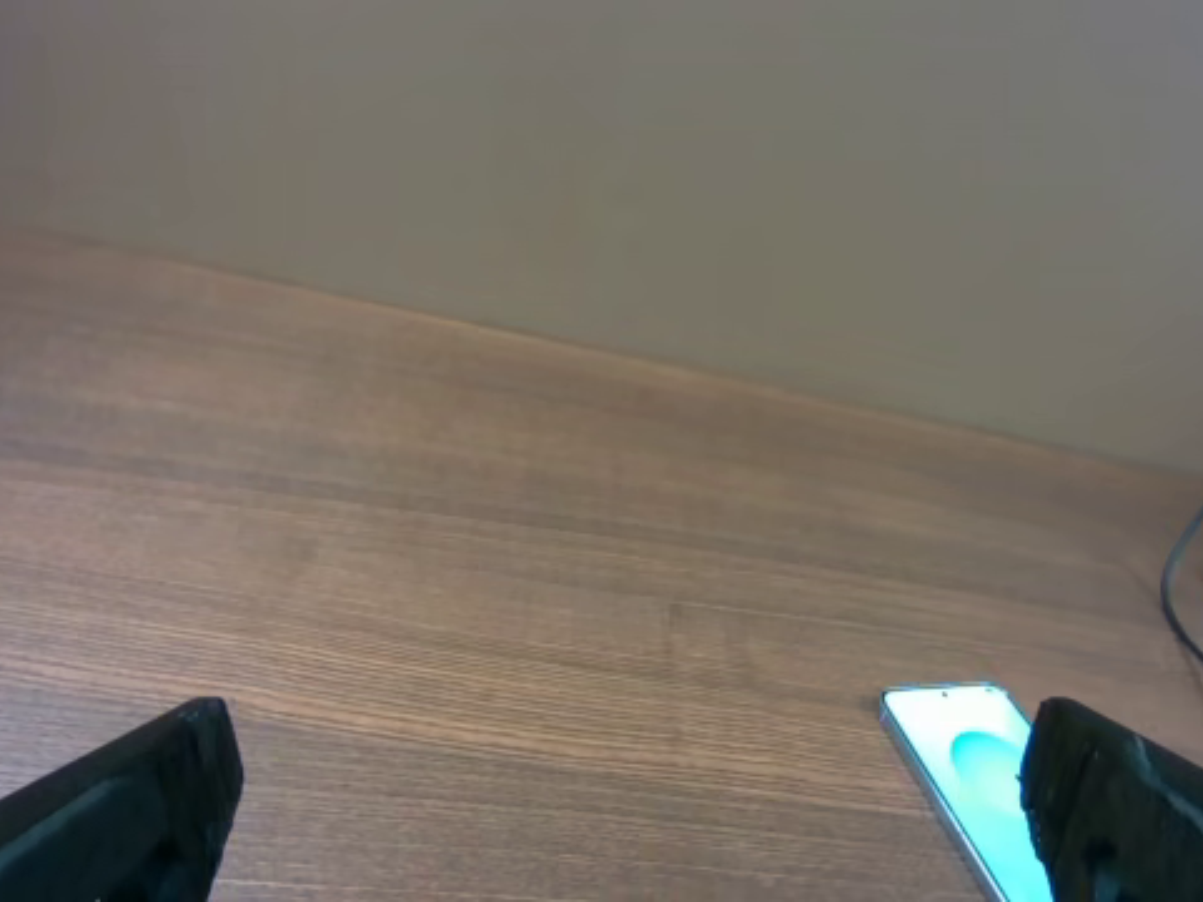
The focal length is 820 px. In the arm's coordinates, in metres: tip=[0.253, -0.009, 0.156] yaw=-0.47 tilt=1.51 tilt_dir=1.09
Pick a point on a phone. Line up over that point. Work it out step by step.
Phone: pixel (966, 752)
Going straight down, the gripper lands: below the image
Offset right in the image: about 0.183 m
Offset up in the image: about 0.168 m
Image right, in the arm's axes = (cos(yaw), sin(yaw)) = (cos(-0.47), sin(-0.47)) = (0.892, -0.453)
Image up, in the arm's axes = (-sin(yaw), cos(yaw)) = (0.453, 0.892)
Move = offset right * image right + offset up * image up = 0.183 * (0.892, -0.453) + 0.168 * (0.453, 0.892) = (0.239, 0.067) m
New position = tip + move = (0.253, -0.009) + (0.239, 0.067) = (0.492, 0.058) m
Length of the move = sqrt(0.239^2 + 0.067^2) = 0.248 m
Lined up before the move (within 0.02 m)? 0.248 >= 0.02, so no
